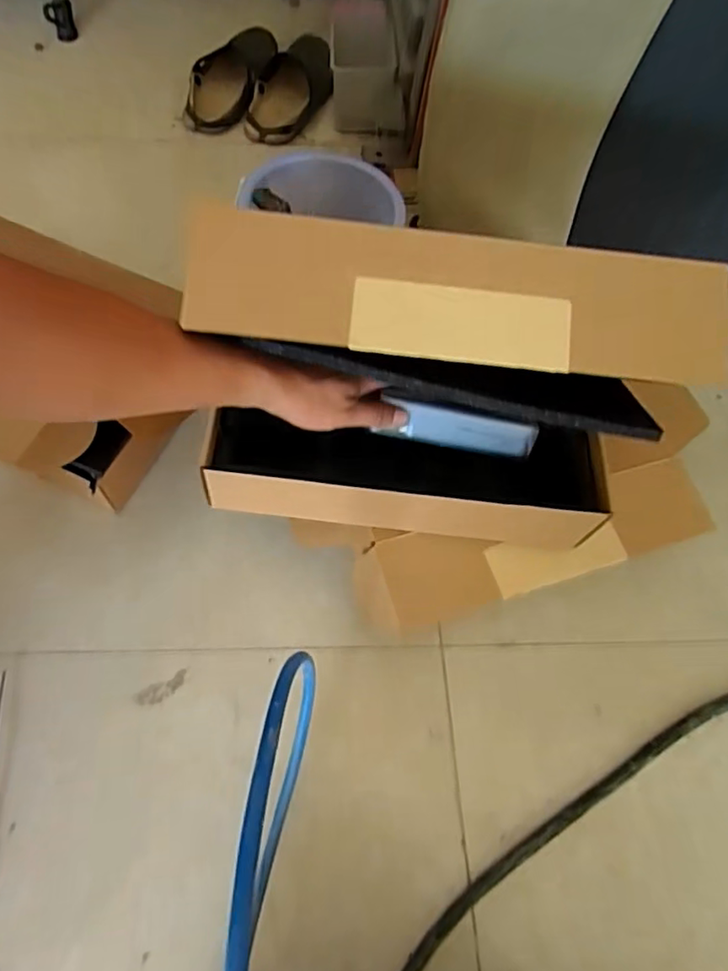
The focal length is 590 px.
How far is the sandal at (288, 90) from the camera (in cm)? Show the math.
Edges: (327, 43), (251, 140)
Real span ≈ 21.3 cm
Span in pixels = √((327 - 251)² + (140 - 43)²) = 123 px
Depth = focal length · real span / span in pixels = 590 · 21.3 / 123 = 102.2 cm
